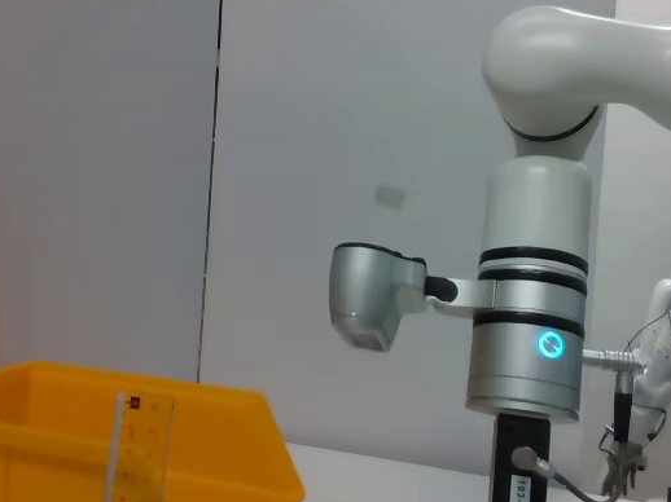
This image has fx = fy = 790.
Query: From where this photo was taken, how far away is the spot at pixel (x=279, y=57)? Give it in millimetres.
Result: 820 mm
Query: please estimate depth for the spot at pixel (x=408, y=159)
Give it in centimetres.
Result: 79.3 cm
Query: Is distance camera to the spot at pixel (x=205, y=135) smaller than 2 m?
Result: Yes
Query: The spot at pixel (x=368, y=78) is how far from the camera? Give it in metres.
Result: 0.799 m
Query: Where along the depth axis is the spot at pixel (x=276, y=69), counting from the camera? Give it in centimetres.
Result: 82.2 cm
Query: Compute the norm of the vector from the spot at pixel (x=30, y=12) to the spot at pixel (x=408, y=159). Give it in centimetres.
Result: 37.3 cm
